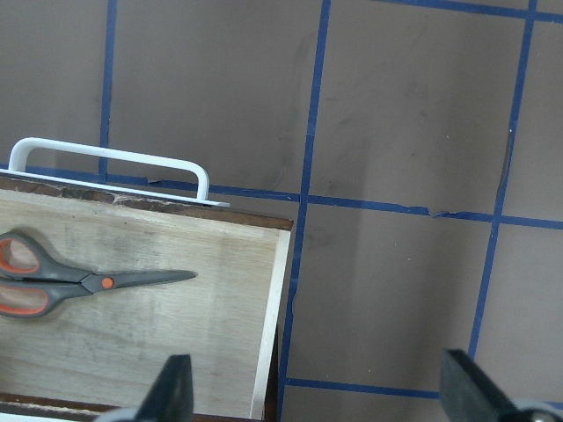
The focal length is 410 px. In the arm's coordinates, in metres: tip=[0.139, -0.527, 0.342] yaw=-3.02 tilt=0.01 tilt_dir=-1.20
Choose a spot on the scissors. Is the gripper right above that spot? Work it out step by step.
Scissors: pixel (40, 283)
Spot straight below the gripper: (294, 236)
Error right in the picture ≈ -0.229 m
Error up in the picture ≈ -0.019 m
Picture right, in the arm's axes = (cos(yaw), sin(yaw)) = (cos(-3.02), sin(-3.02)) = (-0.993, -0.121)
Picture up, in the arm's axes = (-sin(yaw), cos(yaw)) = (0.121, -0.993)
Move = error right · picture right + error up · picture up = -0.229 · (-0.993, -0.121) + (-0.019) · (0.121, -0.993) = (0.225, 0.047) m
New position = tip + move = (0.139, -0.527) + (0.225, 0.047) = (0.364, -0.480) m
Length of the move = √(0.225² + 0.047²) = 0.230 m
Lined up (within 0.02 m)? 0.230 ≥ 0.02, so no
